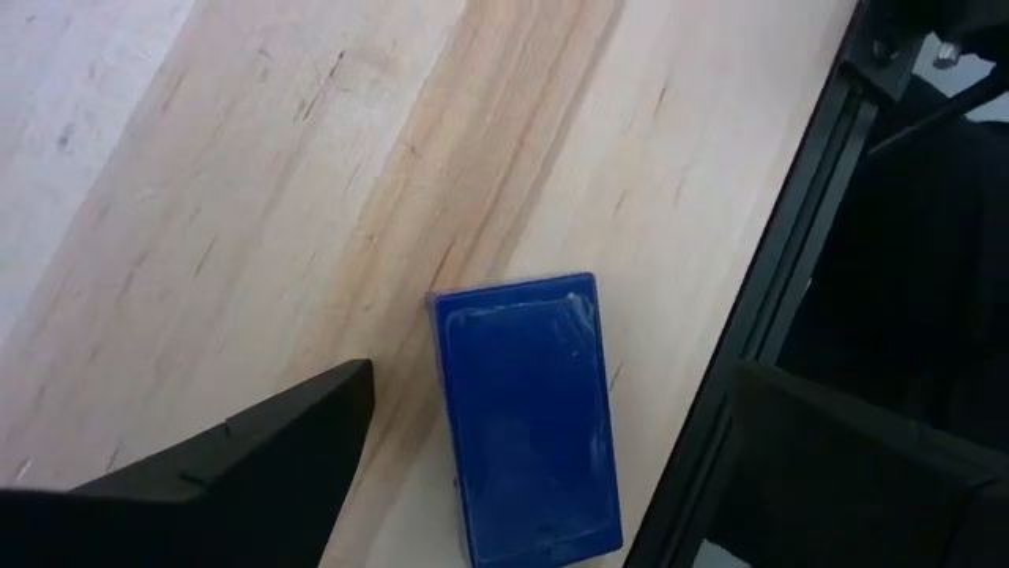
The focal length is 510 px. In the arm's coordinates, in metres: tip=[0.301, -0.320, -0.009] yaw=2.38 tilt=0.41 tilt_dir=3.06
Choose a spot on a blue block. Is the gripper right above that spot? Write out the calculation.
Blue block: pixel (524, 414)
Spot straight below the gripper: (556, 377)
Error right in the picture ~ -0.012 m
Error up in the picture ~ -0.002 m
Picture right, in the arm's axes = (cos(yaw), sin(yaw)) = (cos(2.38), sin(2.38)) = (-0.724, 0.690)
Picture up, in the arm's axes = (-sin(yaw), cos(yaw)) = (-0.690, -0.724)
Move = error right * picture right + error up * picture up = -0.012 * (-0.724, 0.690) + (-0.002) * (-0.690, -0.724) = (0.010, -0.007) m
New position = tip + move = (0.301, -0.320) + (0.010, -0.007) = (0.311, -0.327) m
Length of the move = sqrt(0.010**2 + (-0.007)**2) = 0.012 m
Lined up (within 0.02 m)? 0.012 < 0.02, so yes
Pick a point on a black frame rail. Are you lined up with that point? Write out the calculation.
Black frame rail: pixel (773, 300)
Spot straight below the gripper: (556, 377)
Error right in the picture ~ 0.063 m
Error up in the picture ~ 0.013 m
Picture right, in the arm's axes = (cos(yaw), sin(yaw)) = (cos(2.38), sin(2.38)) = (-0.724, 0.690)
Picture up, in the arm's axes = (-sin(yaw), cos(yaw)) = (-0.690, -0.724)
Move = error right * picture right + error up * picture up = 0.063 * (-0.724, 0.690) + 0.013 * (-0.690, -0.724) = (-0.055, 0.034) m
New position = tip + move = (0.301, -0.320) + (-0.055, 0.034) = (0.246, -0.286) m
Length of the move = sqrt((-0.055)**2 + 0.034**2) = 0.065 m
Lined up (within 0.02 m)? 0.065 >= 0.02, so no
